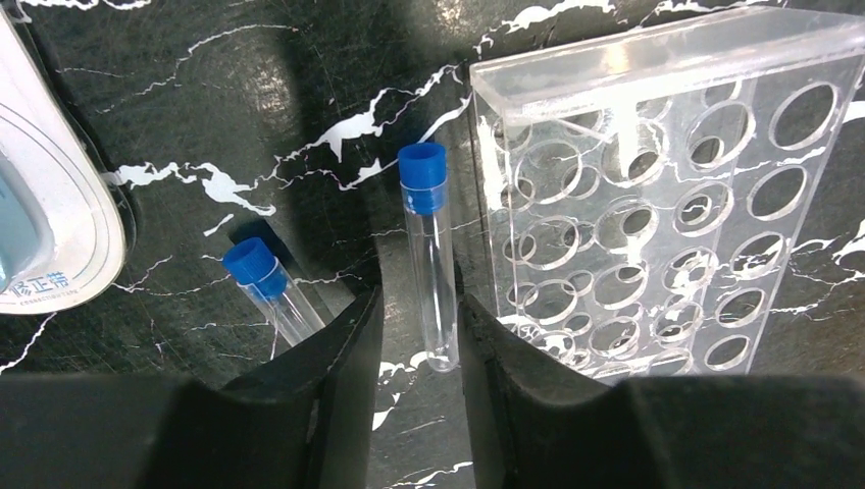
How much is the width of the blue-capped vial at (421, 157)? 1.2 cm
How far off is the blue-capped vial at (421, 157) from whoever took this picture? 11.3 cm
